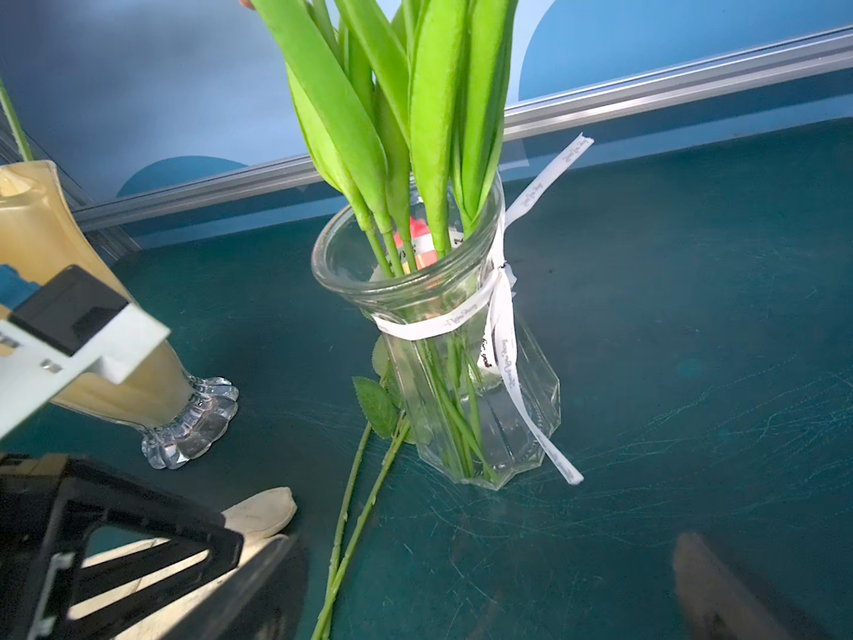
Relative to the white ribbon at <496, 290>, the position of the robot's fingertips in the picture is lower.
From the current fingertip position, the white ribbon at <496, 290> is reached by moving 0.005 m to the right, 0.016 m up and 0.133 m forward.
